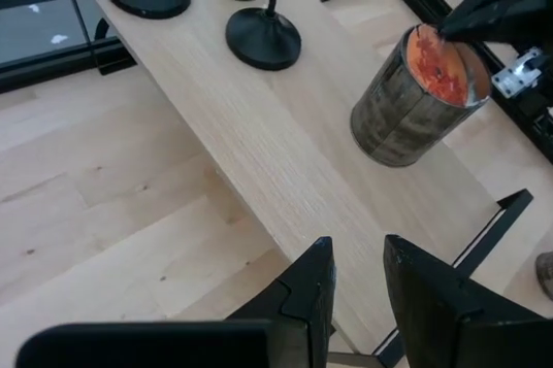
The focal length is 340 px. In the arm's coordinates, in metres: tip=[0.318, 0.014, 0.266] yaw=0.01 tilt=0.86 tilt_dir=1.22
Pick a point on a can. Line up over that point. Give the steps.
Can: pixel (436, 63)
Going straight down, the gripper lands at: (235, 314)
Gap right in the image ≈ 0.086 m
Gap up in the image ≈ 0.147 m
Image right, in the arm's axes = (cos(yaw), sin(yaw)) = (cos(0.01), sin(0.01)) = (1.000, 0.010)
Image up, in the arm's axes = (-sin(yaw), cos(yaw)) = (-0.010, 1.000)
Move = gap right × image right + gap up × image up = 0.086 × (1.000, 0.010) + 0.147 × (-0.010, 1.000) = (0.085, 0.148) m
New position = tip + move = (0.318, 0.014) + (0.085, 0.148) = (0.403, 0.162) m
Length of the move = √(0.085² + 0.148²) = 0.171 m
Lined up before moving (within 0.02 m)? 0.171 ≥ 0.02, so no
